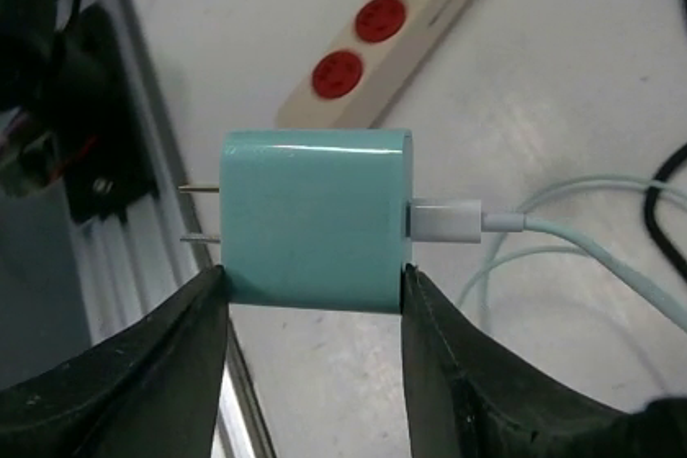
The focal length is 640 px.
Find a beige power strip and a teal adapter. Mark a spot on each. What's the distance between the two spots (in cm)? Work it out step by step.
Beige power strip: at (401, 22), depth ~ 39.7 cm
Teal adapter: at (314, 198), depth ~ 14.1 cm
Gap in the image plane ~ 12.0 cm
Depth gap = 39.7 - 14.1 = 25.6 cm
Straight-line distance = sqrt(gap in the image plane**2 + depth gap**2) = sqrt(12.0**2 + 25.6**2) = 28.3 cm
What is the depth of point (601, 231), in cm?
34.2
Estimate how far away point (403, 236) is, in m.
0.141
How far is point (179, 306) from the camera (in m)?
0.116
